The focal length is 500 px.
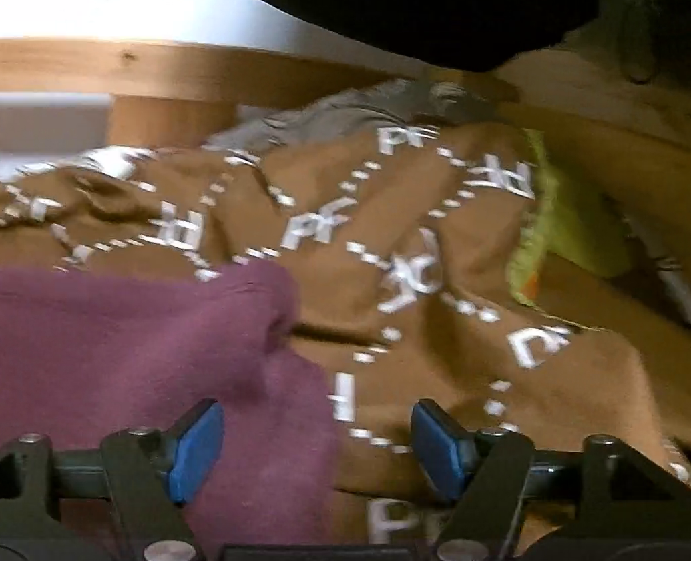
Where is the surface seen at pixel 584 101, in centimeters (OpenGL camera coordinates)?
(21.1, 15.7, -37.8)

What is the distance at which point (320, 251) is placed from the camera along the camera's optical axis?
0.736 ft

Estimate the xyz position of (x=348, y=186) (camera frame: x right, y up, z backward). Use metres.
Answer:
(0.002, 0.047, -0.245)

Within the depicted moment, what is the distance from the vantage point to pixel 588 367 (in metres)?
0.146

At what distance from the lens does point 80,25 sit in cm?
39.6

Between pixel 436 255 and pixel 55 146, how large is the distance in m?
0.384

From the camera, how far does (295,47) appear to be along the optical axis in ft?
1.555

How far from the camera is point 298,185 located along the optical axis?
0.834 feet

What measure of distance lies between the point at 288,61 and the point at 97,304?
1.014 ft

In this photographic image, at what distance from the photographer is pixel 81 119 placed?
15.45 inches

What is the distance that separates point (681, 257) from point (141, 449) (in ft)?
1.050

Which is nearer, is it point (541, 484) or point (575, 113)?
point (541, 484)

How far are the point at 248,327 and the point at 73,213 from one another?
0.170m

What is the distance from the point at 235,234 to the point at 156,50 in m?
0.257

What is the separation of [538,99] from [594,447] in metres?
0.435

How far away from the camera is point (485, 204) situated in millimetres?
207

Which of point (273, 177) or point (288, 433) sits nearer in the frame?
point (288, 433)

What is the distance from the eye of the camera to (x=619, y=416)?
0.128 metres

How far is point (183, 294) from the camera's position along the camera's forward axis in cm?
20.4

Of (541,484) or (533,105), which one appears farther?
(533,105)

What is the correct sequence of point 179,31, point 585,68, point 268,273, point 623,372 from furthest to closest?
point 179,31, point 585,68, point 268,273, point 623,372

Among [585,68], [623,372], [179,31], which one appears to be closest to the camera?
[623,372]

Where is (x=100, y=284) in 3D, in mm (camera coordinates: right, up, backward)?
(-116, -2, -215)
